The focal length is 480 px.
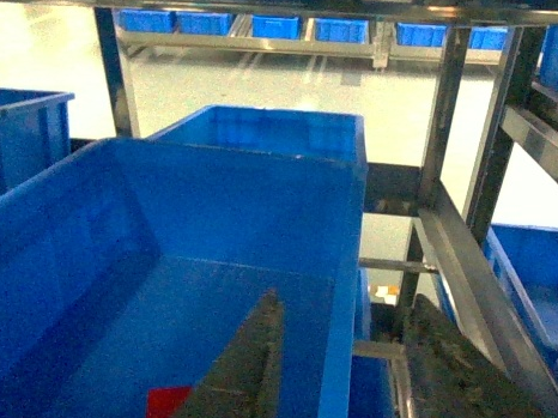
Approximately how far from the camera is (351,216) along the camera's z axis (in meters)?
0.441

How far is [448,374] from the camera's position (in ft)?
0.255

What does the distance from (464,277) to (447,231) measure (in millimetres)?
159

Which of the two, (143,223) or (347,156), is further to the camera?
(347,156)

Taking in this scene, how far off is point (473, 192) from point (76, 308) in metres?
0.746

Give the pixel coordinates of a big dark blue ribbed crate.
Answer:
[210, 246]

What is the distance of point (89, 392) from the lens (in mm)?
457

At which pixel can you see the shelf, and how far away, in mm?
(454,246), 814 mm

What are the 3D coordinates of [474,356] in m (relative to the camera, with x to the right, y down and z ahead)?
(0.033, 0.025, 0.079)

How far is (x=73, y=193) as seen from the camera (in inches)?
20.92

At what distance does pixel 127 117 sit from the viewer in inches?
40.38

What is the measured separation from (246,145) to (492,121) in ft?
1.615

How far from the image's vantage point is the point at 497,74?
0.844 meters

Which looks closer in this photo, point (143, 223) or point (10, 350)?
point (10, 350)

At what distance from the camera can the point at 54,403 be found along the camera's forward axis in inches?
17.47

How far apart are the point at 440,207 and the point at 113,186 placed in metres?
0.623

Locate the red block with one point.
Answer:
[163,407]

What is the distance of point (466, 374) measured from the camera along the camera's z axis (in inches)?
2.94

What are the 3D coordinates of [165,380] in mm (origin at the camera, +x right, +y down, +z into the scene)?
(-109, 166, 472)

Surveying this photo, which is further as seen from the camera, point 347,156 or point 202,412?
point 347,156
